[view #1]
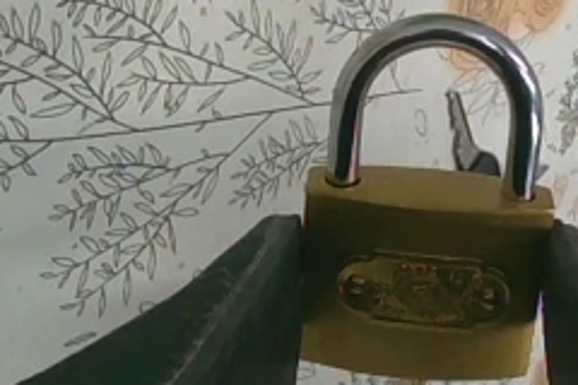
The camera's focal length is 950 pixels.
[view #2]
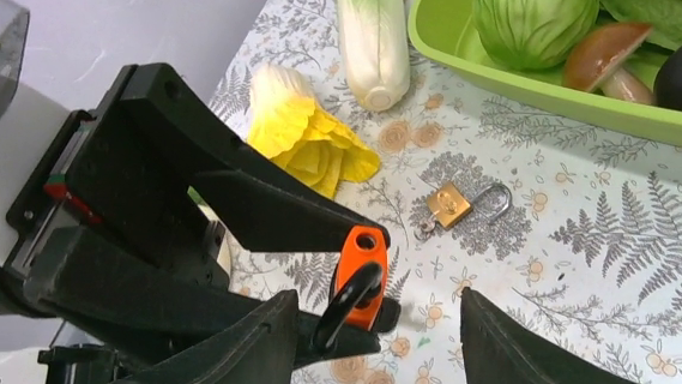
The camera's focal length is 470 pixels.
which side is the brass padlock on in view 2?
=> right
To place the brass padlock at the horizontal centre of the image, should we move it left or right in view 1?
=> left
